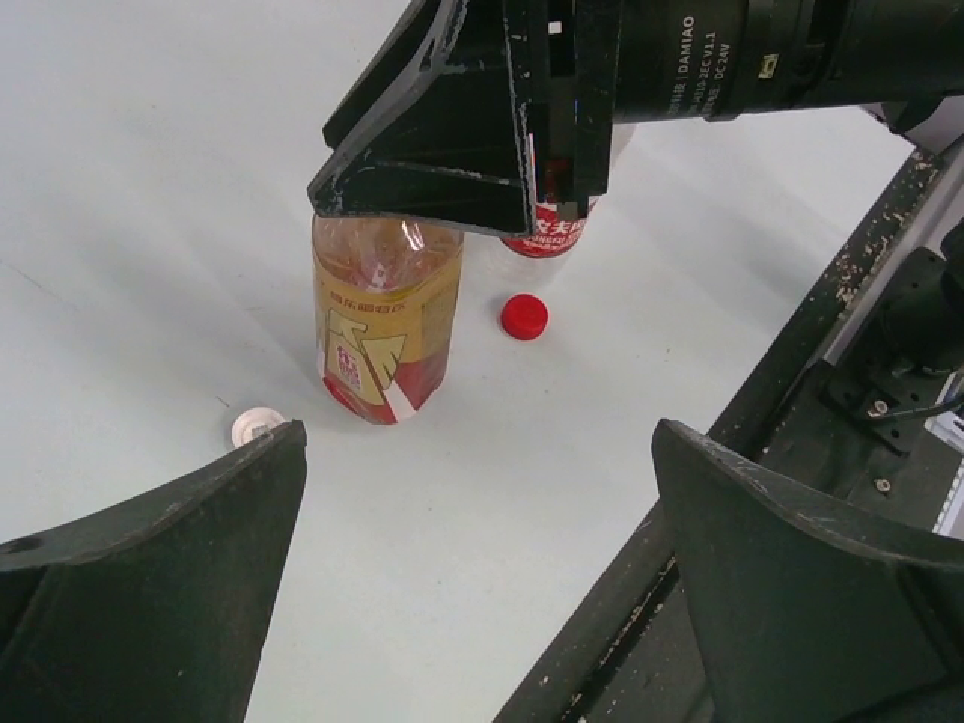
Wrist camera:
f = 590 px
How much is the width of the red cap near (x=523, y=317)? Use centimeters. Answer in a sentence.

The real width of the red cap near (x=523, y=317) is roughly 3.1 cm.

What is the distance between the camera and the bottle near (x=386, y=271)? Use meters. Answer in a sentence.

The camera is separated from the bottle near (x=386, y=271) by 0.245 m.

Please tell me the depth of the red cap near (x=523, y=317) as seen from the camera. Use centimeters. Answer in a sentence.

The depth of the red cap near (x=523, y=317) is 40.5 cm.

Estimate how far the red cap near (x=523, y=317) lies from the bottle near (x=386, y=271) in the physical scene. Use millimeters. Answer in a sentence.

The Euclidean distance from the bottle near (x=386, y=271) to the red cap near (x=523, y=317) measures 173 mm.

